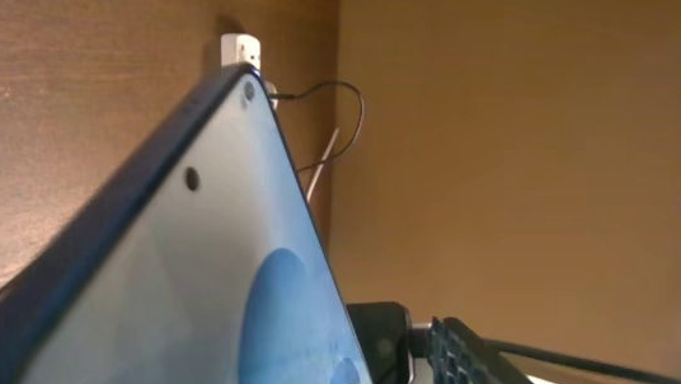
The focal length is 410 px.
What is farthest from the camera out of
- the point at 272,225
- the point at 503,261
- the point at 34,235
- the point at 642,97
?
the point at 503,261

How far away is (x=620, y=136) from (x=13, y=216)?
2.812 ft

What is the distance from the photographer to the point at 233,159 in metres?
0.069

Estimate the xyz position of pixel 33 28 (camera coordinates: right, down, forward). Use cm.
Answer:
(-23.8, -12.7, 31.7)

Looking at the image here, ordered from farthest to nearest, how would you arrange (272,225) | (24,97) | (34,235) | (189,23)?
(189,23)
(34,235)
(24,97)
(272,225)

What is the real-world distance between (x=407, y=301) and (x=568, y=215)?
1.300 feet

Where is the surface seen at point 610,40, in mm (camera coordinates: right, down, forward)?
(460, -259, 693)

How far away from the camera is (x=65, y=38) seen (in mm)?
341

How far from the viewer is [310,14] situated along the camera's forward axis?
74.4cm

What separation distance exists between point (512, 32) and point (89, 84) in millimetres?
688

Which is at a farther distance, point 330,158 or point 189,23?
point 330,158

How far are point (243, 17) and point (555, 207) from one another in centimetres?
64.9

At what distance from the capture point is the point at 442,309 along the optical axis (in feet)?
3.066

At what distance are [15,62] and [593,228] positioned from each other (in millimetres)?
872

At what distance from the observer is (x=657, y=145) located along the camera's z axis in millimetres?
699

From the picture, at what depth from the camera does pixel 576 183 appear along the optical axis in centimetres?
76.2

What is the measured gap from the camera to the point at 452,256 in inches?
35.13

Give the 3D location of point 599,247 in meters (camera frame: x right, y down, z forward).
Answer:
(0.490, 0.105, 0.773)

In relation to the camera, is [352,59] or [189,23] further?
[352,59]

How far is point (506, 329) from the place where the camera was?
887mm

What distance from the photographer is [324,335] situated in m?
0.106

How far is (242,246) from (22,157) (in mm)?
348

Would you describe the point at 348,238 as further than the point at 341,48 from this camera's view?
Yes
